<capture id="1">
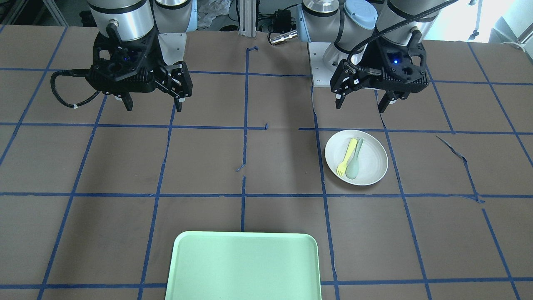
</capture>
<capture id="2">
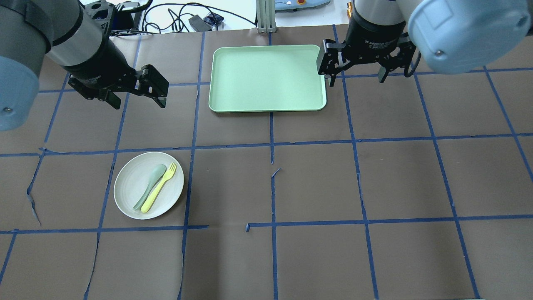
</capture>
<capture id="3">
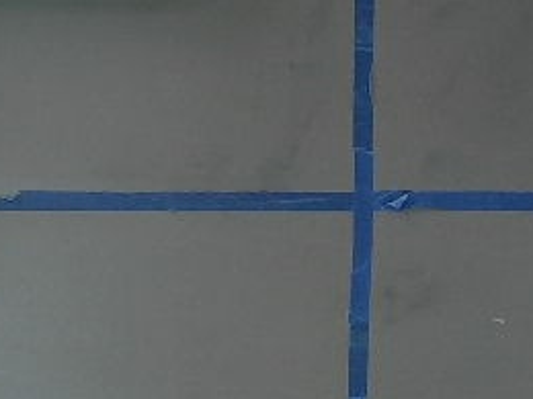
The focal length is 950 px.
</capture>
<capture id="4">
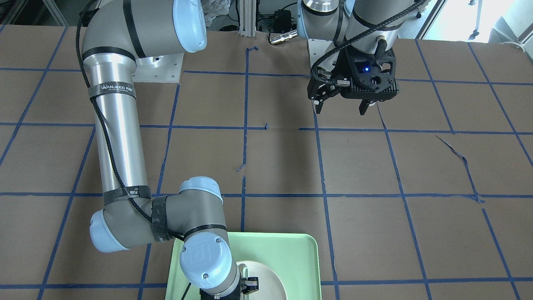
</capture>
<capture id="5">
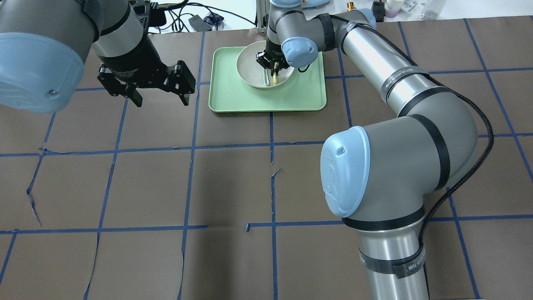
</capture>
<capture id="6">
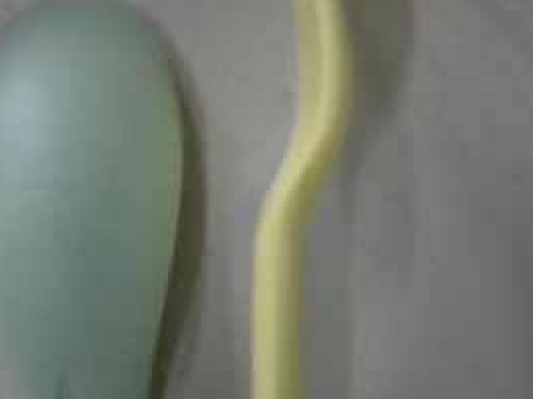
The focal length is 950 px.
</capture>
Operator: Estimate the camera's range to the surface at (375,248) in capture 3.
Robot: 48.9 cm.
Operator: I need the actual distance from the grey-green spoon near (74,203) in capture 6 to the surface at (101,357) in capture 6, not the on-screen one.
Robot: Best guess: 2.4 cm.
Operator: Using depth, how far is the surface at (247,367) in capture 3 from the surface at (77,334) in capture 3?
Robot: It comes to 8.8 cm.
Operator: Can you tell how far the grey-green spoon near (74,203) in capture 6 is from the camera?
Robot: Looks like 14.1 cm.
